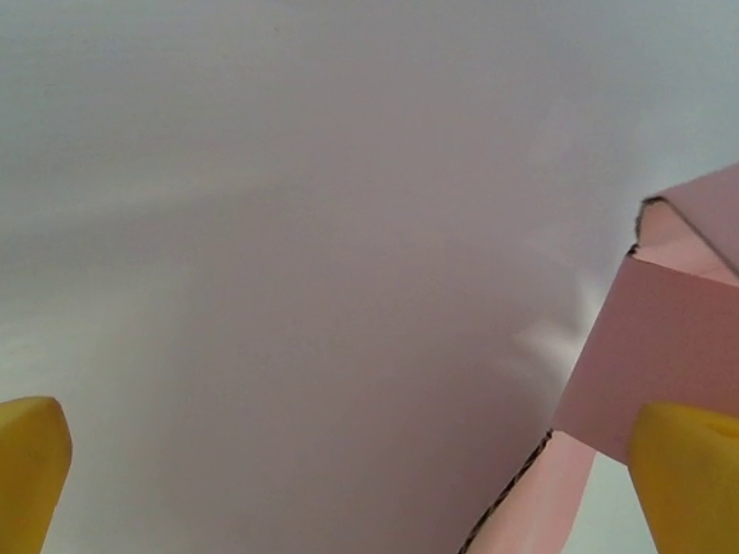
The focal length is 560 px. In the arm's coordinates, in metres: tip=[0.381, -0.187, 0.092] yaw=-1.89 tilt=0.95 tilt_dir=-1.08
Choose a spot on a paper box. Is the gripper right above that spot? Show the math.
Paper box: pixel (696, 334)
Spot straight below the gripper: (160, 386)
Offset right in the image: about 0.052 m
Offset up in the image: about 0.015 m
Image right, in the arm's axes = (cos(yaw), sin(yaw)) = (cos(-1.89), sin(-1.89)) = (-0.314, -0.949)
Image up, in the arm's axes = (-sin(yaw), cos(yaw)) = (0.949, -0.314)
Move = offset right * image right + offset up * image up = 0.052 * (-0.314, -0.949) + 0.015 * (0.949, -0.314) = (-0.002, -0.054) m
Goal = tip + move = (0.381, -0.187) + (-0.002, -0.054) = (0.379, -0.241) m
Distance to move = sqrt((-0.002)^2 + (-0.054)^2) = 0.054 m
Lined up (within 0.02 m)? 0.054 >= 0.02, so no
